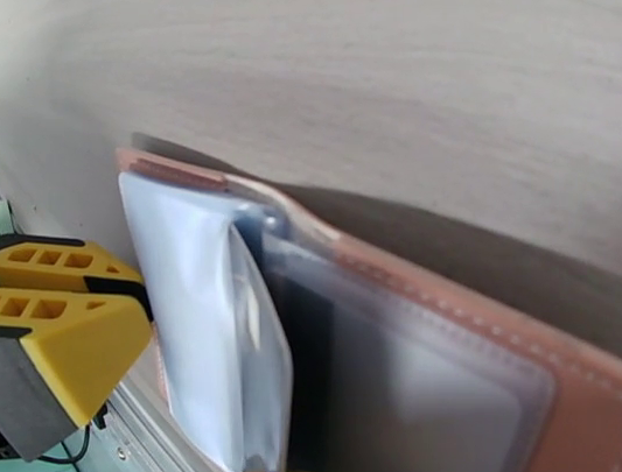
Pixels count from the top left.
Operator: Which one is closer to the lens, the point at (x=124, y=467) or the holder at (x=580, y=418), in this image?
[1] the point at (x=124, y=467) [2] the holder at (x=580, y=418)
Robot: 2
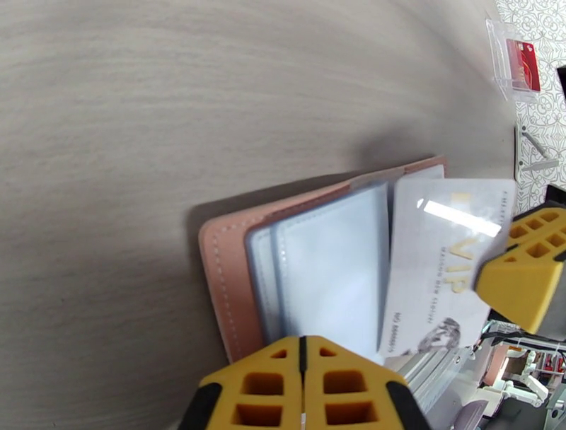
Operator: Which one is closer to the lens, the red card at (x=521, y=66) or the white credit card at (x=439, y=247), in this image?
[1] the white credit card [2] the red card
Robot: 1
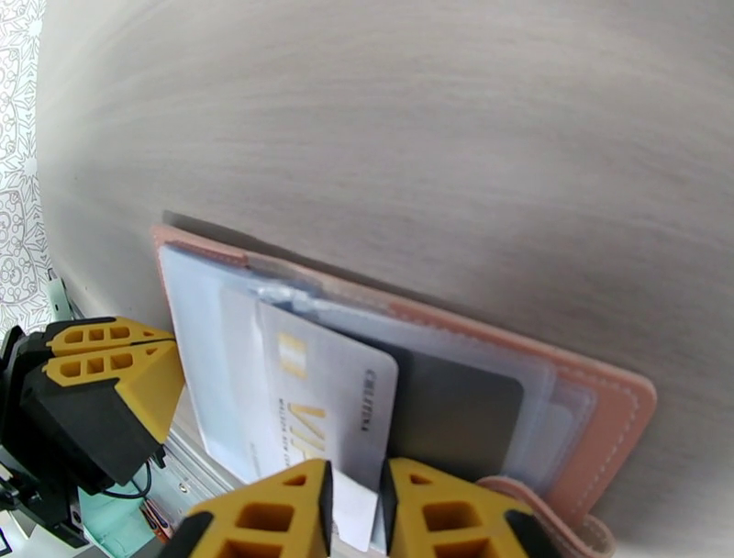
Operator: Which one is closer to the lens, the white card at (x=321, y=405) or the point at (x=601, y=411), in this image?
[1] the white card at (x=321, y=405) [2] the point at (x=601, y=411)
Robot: 2
